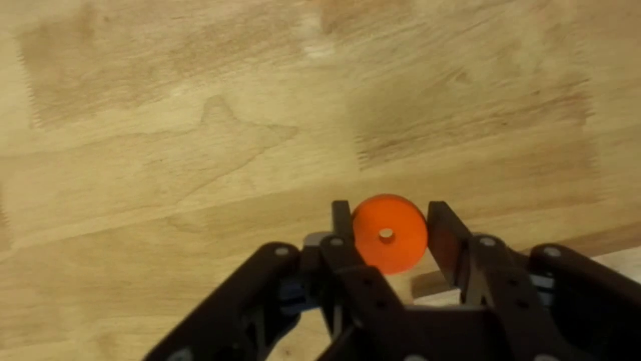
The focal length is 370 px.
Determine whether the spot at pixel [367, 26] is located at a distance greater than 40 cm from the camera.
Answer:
no
